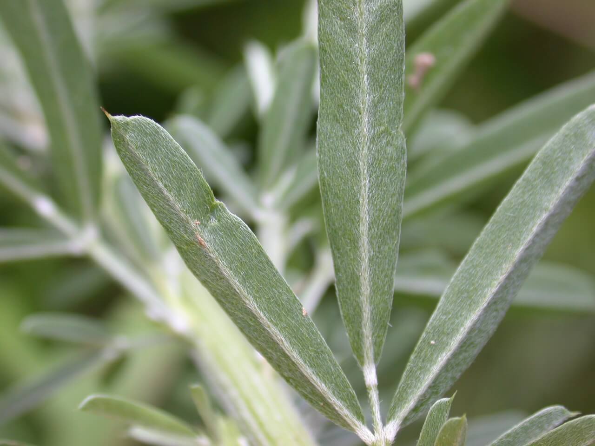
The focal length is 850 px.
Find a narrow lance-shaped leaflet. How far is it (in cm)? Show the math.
Location: (235, 269)
Endpoints: (118, 116), (366, 437)
Size in the image = √((366 - 118)² + (437 - 116)²) = 406 px
Physical size ≈ 1.9 cm
Distance from the camera = focal length · physical size / size in the image = 850 · 1.9 / 406 = 4.0 cm
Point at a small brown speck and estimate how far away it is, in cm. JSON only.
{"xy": [420, 69], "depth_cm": 5.5}
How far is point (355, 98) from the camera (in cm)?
3.9
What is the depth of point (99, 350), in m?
0.065
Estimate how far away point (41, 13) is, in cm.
5.2
